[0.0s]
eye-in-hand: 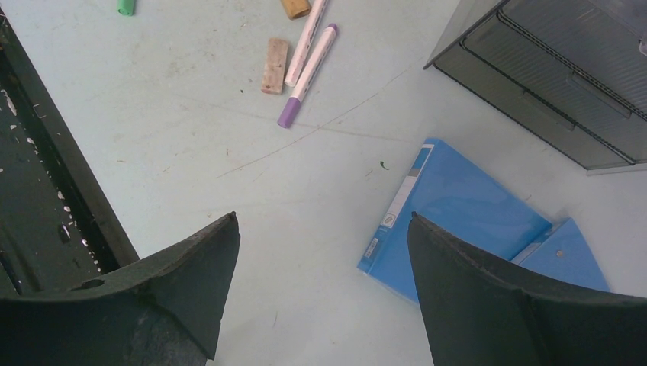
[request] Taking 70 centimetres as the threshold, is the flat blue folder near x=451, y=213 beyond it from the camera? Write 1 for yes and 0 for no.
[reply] 0
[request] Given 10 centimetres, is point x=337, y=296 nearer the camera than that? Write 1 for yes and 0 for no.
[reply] 0
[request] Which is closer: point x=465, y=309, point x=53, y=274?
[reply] point x=465, y=309
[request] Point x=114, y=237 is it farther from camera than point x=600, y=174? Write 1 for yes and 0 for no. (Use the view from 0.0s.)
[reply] 0
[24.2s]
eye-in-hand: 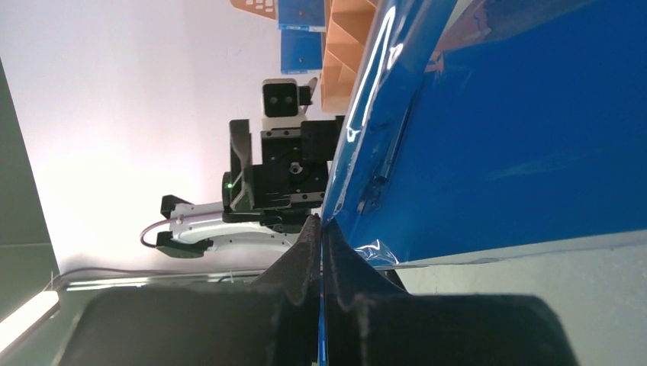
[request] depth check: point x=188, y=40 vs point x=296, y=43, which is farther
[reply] point x=188, y=40
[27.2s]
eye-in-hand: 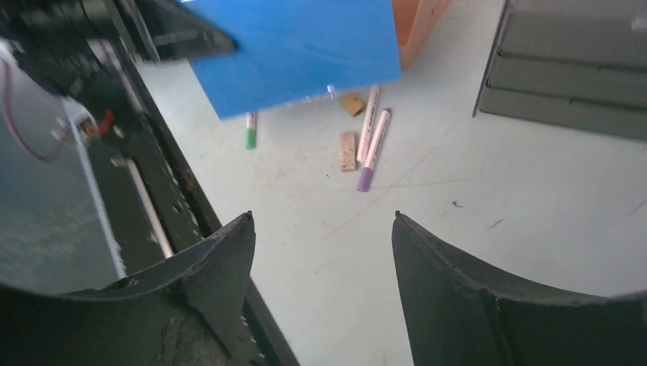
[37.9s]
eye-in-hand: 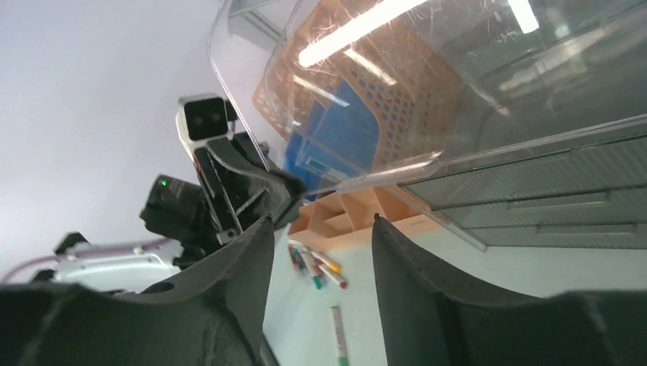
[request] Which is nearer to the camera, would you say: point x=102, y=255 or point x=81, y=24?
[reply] point x=102, y=255
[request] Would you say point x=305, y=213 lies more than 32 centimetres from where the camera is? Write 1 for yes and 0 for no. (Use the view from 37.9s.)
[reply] 1
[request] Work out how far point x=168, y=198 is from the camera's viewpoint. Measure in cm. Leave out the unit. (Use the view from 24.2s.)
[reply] 57.2
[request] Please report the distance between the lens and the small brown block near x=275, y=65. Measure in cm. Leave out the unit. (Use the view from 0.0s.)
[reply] 32.5
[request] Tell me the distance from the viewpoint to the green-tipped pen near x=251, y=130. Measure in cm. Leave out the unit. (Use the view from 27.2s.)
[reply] 49.3
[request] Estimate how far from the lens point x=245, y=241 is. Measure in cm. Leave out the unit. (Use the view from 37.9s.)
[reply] 10.7
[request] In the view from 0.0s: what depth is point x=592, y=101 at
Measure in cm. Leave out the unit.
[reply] 29.6
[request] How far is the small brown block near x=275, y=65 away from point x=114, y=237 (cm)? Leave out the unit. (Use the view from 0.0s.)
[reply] 22.1
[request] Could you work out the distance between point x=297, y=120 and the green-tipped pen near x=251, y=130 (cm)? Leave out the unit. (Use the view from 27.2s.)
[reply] 7.1
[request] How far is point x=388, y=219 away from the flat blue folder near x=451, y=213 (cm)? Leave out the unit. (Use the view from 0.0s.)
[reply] 7.1
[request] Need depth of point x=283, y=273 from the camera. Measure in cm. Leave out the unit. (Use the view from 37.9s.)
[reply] 81.5
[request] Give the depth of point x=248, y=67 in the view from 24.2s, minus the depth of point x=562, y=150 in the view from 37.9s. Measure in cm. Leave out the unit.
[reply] 70.3
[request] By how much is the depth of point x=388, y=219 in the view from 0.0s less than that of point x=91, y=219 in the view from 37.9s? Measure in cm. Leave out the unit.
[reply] 47.9
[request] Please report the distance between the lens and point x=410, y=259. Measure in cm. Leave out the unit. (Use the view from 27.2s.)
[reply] 11.7
